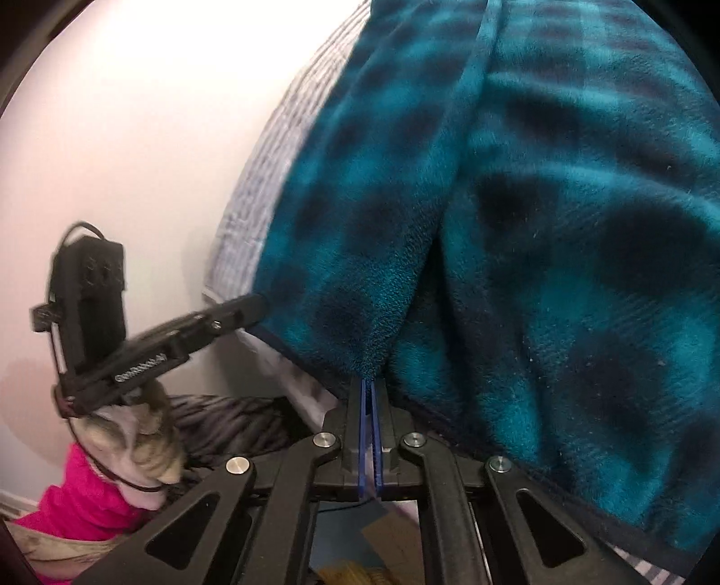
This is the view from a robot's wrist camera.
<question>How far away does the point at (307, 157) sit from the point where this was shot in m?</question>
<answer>0.186 metres</answer>
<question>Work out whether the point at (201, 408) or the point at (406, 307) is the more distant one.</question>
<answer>The point at (201, 408)</answer>
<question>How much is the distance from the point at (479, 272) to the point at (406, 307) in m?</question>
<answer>0.036 metres</answer>
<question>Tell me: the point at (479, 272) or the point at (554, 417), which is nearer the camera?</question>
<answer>The point at (554, 417)</answer>
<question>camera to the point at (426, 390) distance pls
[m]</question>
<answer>0.113 metres</answer>
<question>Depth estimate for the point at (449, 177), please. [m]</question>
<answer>0.115 metres</answer>
